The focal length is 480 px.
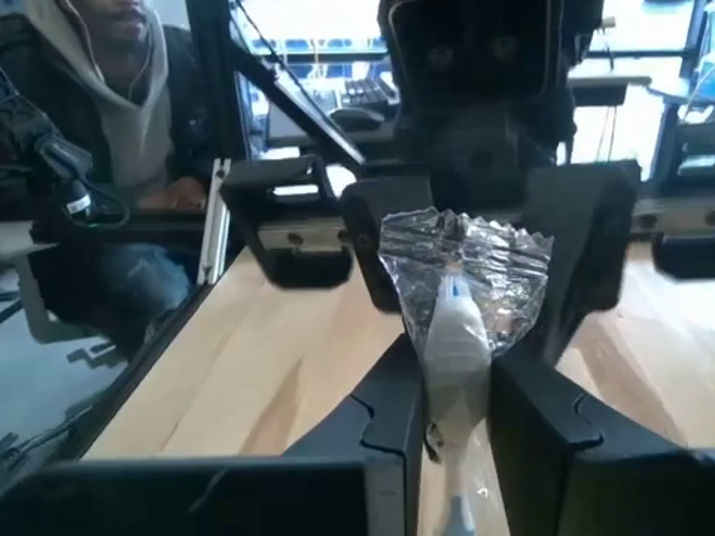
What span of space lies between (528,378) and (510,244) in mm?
52

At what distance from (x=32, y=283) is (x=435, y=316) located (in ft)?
4.35

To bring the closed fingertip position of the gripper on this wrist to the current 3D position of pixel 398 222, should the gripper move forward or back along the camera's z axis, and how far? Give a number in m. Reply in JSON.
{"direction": "forward", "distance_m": 0.024}

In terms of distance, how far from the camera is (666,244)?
16.0 centimetres

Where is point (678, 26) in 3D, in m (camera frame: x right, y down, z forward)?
(2.063, -1.562, 2.862)

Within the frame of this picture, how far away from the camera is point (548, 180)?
13.8 cm

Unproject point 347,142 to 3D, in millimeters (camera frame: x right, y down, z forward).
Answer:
(-10, -153, 590)

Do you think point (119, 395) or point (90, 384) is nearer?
point (119, 395)

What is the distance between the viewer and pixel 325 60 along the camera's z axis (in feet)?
10.60

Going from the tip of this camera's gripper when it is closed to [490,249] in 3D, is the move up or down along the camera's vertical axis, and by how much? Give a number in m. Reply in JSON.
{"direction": "up", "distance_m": 0.023}

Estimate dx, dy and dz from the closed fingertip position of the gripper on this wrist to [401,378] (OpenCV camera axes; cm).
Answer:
(-1.6, 0.0, -2.8)

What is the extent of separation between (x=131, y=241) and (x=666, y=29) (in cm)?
352.9

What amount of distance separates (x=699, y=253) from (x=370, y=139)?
76.6 cm

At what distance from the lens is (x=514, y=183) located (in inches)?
6.08

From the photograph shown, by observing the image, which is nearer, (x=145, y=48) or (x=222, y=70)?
(x=222, y=70)

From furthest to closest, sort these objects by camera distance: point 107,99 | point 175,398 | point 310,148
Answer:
point 107,99
point 310,148
point 175,398

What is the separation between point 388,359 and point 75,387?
6.067 feet

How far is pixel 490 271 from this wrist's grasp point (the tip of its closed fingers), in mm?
22

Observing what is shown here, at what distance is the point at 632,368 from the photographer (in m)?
0.37

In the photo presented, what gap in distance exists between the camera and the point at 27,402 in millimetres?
1612

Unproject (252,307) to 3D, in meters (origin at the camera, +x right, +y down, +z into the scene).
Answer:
(-0.102, 0.039, 0.491)

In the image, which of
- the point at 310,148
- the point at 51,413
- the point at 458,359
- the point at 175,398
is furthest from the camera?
the point at 51,413

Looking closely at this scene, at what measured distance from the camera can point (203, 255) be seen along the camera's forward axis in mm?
562

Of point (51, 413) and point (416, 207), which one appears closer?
point (416, 207)

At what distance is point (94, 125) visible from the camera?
1087 millimetres

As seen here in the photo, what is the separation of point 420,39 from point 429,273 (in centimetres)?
7.9

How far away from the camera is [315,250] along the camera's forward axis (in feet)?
0.66
